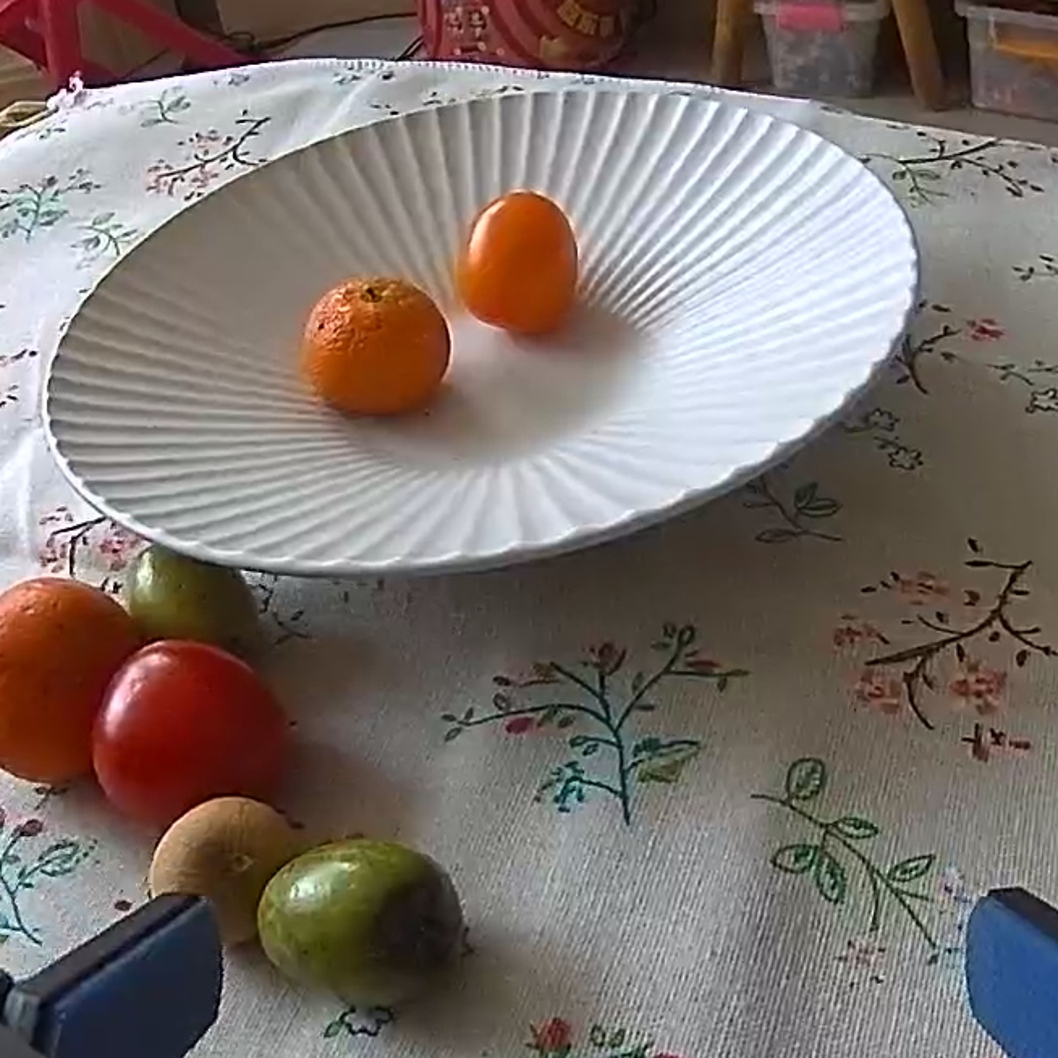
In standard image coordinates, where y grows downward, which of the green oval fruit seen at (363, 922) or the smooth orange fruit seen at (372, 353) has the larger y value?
The green oval fruit.
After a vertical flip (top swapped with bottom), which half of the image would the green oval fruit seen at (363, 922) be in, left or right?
Left.
